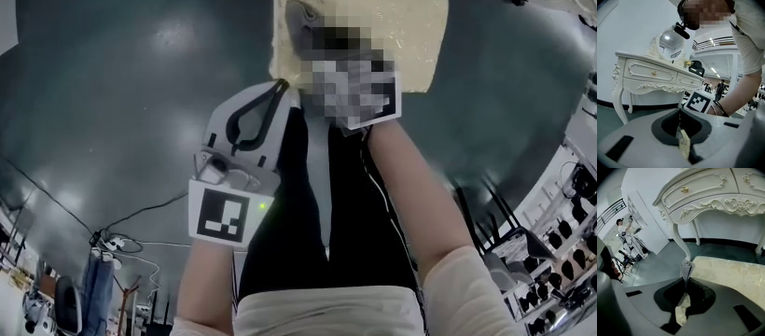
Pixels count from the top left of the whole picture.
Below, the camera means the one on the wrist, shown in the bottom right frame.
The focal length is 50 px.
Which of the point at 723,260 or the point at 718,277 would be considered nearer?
the point at 718,277

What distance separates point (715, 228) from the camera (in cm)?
52.5

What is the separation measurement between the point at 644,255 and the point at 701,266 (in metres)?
2.255

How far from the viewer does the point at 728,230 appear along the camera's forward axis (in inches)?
16.73

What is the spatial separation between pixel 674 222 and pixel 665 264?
854 millimetres

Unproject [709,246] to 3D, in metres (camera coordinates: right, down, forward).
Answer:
(0.458, -0.085, 0.721)

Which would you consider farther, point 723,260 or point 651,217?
point 651,217

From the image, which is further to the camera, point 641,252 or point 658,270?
point 641,252

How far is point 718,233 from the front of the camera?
549 millimetres

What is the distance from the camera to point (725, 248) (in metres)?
0.551

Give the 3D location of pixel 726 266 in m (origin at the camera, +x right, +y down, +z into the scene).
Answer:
(0.132, 0.042, 0.107)

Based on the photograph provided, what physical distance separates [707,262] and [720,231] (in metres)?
0.646

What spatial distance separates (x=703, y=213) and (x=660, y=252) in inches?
52.80

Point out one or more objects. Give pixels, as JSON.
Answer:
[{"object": "cloth", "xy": [686, 267]}, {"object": "dressing table", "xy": [714, 197]}]

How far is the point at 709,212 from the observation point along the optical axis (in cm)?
43.7

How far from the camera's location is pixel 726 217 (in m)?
0.346

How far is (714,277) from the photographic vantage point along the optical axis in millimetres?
108

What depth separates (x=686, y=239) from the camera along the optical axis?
104.0 cm
